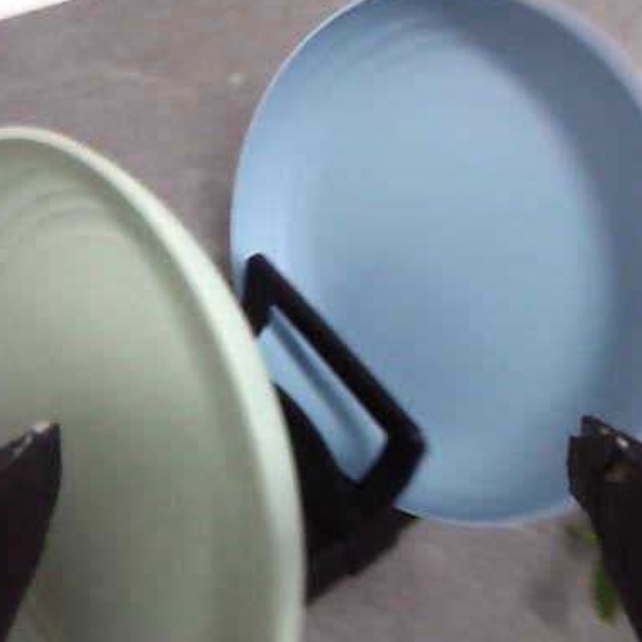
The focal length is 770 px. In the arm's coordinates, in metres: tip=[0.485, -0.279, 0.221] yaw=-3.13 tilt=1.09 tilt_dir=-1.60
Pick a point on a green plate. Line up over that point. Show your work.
Green plate: at (88, 444)
Spot straight below the gripper: (305, 548)
Gap right in the picture ≈ -0.062 m
Gap up in the picture ≈ 0.052 m
Picture right, in the arm's axes = (cos(yaw), sin(yaw)) = (cos(-3.13), sin(-3.13)) = (-1.000, -0.012)
Picture up, in the arm's axes = (-sin(yaw), cos(yaw)) = (0.012, -1.000)
Move = gap right × picture right + gap up × picture up = -0.062 × (-1.000, -0.012) + 0.052 × (0.012, -1.000) = (0.063, -0.051) m
New position = tip + move = (0.485, -0.279) + (0.063, -0.051) = (0.548, -0.330) m
Length of the move = √(0.063² + (-0.051)²) = 0.081 m
Already lined up (within 0.02 m)? 0.081 ≥ 0.02, so no
